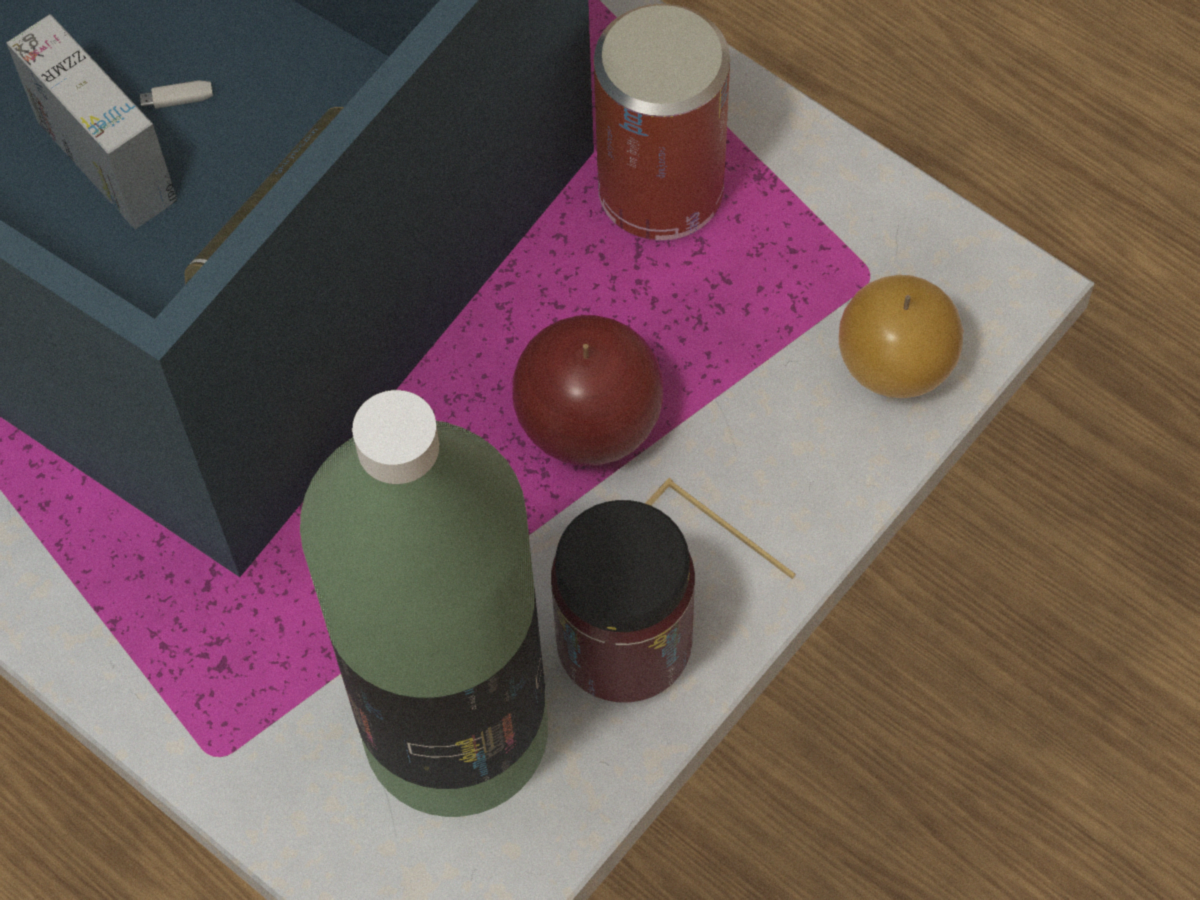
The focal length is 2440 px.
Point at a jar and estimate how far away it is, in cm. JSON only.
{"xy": [623, 601], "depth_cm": 107.5}
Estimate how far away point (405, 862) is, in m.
1.126
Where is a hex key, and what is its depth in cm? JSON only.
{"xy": [720, 522], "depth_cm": 119.8}
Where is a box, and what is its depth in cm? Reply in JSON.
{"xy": [93, 121], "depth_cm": 122.2}
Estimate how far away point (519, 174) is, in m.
1.225
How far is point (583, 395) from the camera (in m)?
1.160
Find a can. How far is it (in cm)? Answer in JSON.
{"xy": [661, 120], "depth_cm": 117.0}
